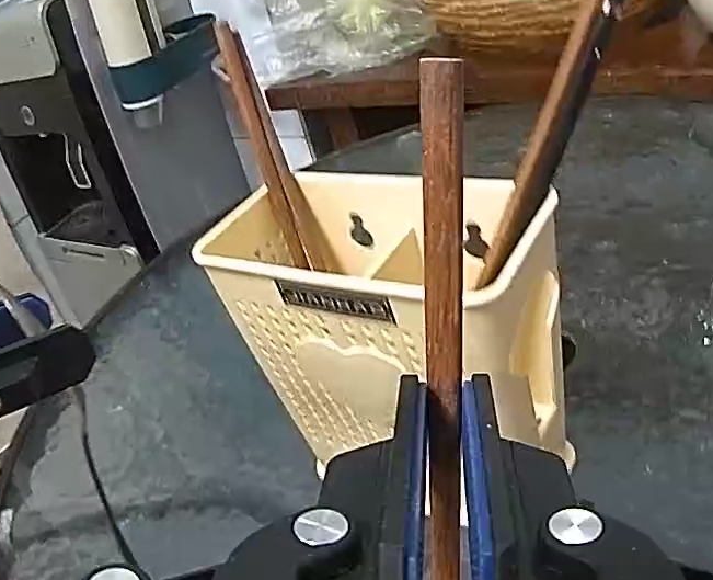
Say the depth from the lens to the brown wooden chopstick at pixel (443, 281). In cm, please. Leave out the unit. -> 12.0
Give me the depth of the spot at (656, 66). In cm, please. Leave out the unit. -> 68.6
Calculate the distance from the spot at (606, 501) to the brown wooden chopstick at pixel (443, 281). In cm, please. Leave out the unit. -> 23.8
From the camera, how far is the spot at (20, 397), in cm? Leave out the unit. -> 17.2
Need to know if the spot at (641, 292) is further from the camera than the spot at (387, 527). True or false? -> true
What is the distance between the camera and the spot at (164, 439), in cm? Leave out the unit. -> 43.5
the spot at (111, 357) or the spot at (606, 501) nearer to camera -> spot at (606, 501)
